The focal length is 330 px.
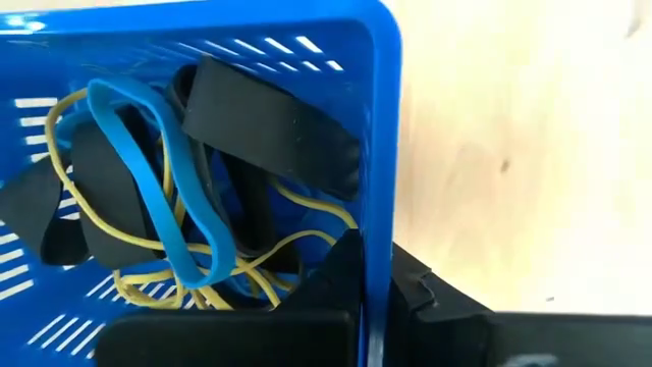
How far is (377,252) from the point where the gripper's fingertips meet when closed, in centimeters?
4.1

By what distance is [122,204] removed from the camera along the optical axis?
14.2 centimetres

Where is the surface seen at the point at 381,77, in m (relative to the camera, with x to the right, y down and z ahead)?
(0.010, -0.021, 0.062)

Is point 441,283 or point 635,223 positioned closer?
point 441,283

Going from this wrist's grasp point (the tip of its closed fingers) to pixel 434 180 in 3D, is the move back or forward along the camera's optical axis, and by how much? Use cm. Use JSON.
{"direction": "forward", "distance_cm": 4.9}

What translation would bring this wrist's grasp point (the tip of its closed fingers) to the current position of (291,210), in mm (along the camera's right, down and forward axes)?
(-29, -7, 55)

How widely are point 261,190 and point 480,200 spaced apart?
4.05 inches

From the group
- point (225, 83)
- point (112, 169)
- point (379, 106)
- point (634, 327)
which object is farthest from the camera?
point (112, 169)

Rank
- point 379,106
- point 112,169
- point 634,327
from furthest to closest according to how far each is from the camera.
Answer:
point 112,169
point 379,106
point 634,327

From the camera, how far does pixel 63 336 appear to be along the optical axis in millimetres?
164

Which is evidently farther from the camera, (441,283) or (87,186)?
(87,186)

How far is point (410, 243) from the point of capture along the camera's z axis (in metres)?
0.16

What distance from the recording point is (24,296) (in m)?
0.17

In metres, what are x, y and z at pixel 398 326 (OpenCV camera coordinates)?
(0.014, 0.029, 0.067)

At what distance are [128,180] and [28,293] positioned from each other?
0.09 m

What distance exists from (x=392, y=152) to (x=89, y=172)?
0.14 m

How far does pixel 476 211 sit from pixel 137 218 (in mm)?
155

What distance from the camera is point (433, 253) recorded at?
0.538 feet

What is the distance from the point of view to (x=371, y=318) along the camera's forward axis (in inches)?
2.85

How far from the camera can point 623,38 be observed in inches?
5.52

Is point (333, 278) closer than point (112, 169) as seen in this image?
Yes

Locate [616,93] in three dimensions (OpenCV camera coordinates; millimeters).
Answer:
(127, -41, 144)

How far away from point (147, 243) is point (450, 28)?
0.533 ft

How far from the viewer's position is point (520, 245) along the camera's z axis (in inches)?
6.26

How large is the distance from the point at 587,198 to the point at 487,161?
0.162 ft

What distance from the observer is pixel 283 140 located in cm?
11.6

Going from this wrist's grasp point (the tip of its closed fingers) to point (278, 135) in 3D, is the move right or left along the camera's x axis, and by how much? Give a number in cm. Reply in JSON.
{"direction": "left", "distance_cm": 2.8}
